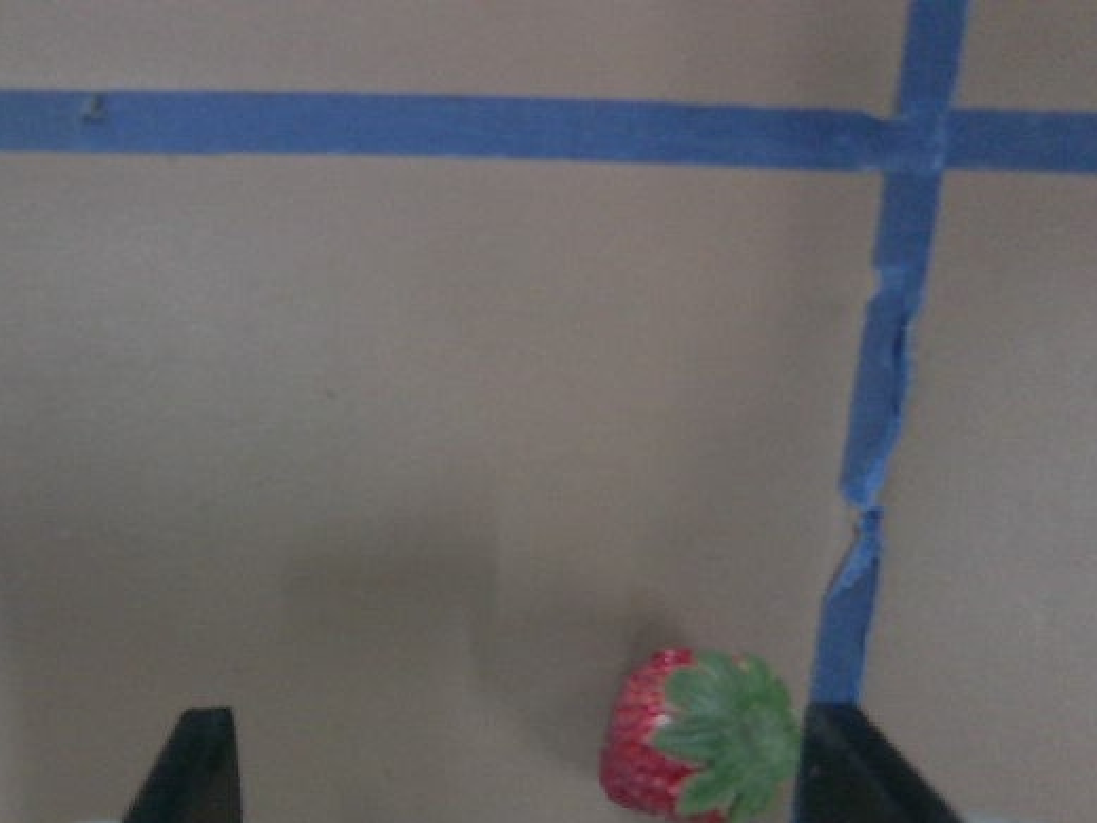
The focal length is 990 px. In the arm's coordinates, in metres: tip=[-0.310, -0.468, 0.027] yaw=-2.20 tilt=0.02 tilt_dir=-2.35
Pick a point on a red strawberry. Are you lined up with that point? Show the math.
Red strawberry: at (703, 737)
Where the gripper would land: (506, 678)
Offset right in the image ≈ 0.031 m
Offset up in the image ≈ -0.001 m
Image right, in the arm's axes = (cos(yaw), sin(yaw)) = (cos(-2.20), sin(-2.20)) = (-0.589, -0.808)
Image up, in the arm's axes = (-sin(yaw), cos(yaw)) = (0.808, -0.589)
Move = offset right * image right + offset up * image up = 0.031 * (-0.589, -0.808) + (-0.001) * (0.808, -0.589) = (-0.019, -0.024) m
New position = tip + move = (-0.310, -0.468) + (-0.019, -0.024) = (-0.329, -0.492) m
Length of the move = sqrt((-0.019)^2 + (-0.024)^2) = 0.031 m
Lined up (within 0.02 m)? 0.031 >= 0.02, so no
